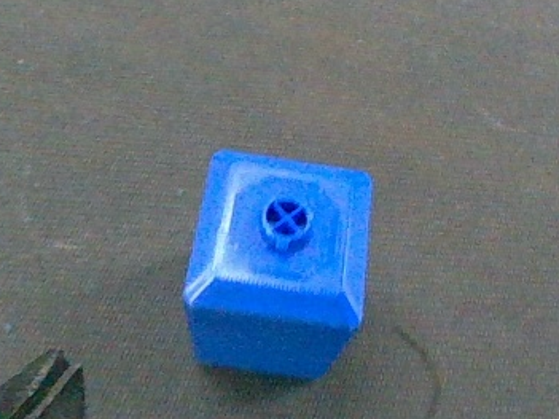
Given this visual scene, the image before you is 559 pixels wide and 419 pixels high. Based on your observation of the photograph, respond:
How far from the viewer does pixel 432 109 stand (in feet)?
0.930

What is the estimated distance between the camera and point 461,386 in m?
0.224

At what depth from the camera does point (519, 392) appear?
225mm

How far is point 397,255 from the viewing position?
0.247 m

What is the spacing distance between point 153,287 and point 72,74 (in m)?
0.105

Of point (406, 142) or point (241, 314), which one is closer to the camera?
point (241, 314)

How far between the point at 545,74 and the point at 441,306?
134 millimetres

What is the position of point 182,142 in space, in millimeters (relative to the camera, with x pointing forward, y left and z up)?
(263, 40, 27)

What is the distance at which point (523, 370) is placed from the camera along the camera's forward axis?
0.751ft

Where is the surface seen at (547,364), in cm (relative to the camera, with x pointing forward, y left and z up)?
(23.1, -9.7, -5.6)

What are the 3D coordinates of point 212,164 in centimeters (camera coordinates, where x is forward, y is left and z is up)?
(18.2, 1.9, 1.2)

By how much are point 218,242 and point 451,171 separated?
5.33 inches

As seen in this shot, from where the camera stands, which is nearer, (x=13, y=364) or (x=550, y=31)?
(x=13, y=364)

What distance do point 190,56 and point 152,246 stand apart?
94 millimetres

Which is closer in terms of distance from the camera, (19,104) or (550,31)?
(19,104)

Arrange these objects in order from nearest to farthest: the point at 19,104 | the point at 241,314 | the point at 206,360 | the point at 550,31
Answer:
the point at 241,314 < the point at 206,360 < the point at 19,104 < the point at 550,31

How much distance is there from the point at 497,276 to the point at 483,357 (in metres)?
0.034

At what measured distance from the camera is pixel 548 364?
231 millimetres

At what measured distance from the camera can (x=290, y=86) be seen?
28.3 centimetres

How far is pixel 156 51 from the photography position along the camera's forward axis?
285mm

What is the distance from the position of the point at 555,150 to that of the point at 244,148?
13.5 cm

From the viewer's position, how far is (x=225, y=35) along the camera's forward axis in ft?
0.965

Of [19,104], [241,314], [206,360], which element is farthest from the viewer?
[19,104]
